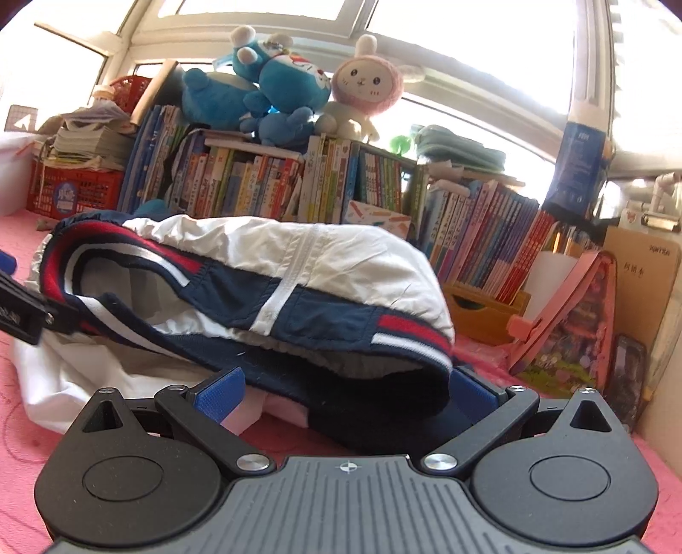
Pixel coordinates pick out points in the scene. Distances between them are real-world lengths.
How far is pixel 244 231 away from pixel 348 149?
389mm

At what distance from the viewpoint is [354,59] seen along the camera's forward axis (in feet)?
1.80

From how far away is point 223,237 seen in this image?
9.70 inches

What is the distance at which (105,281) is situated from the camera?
0.707 feet

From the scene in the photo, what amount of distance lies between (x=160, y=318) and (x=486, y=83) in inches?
32.50

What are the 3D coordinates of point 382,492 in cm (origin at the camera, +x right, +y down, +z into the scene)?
(0.6, 3.5, 4.9)

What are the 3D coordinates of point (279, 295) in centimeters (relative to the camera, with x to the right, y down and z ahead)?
(-4.9, 0.1, 22.5)

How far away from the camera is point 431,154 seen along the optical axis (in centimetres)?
58.1

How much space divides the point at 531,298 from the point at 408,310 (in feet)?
1.49

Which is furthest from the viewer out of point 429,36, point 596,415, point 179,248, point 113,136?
point 429,36

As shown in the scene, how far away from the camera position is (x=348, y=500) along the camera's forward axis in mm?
47

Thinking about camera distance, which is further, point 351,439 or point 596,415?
point 351,439

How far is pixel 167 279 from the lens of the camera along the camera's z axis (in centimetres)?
20.7

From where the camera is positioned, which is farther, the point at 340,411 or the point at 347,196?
the point at 347,196

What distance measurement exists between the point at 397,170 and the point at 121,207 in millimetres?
555

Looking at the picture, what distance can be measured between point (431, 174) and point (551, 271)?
294 millimetres

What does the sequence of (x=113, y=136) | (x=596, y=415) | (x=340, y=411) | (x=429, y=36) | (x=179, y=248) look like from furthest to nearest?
(x=429, y=36)
(x=113, y=136)
(x=179, y=248)
(x=340, y=411)
(x=596, y=415)

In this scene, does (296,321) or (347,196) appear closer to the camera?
(296,321)

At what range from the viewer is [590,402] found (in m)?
0.07

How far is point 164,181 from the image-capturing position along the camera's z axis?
51.1cm

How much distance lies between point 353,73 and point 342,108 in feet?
0.28

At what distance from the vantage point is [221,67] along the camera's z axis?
533 mm

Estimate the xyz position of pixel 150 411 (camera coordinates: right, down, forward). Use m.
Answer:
(-0.056, 0.033, 0.074)
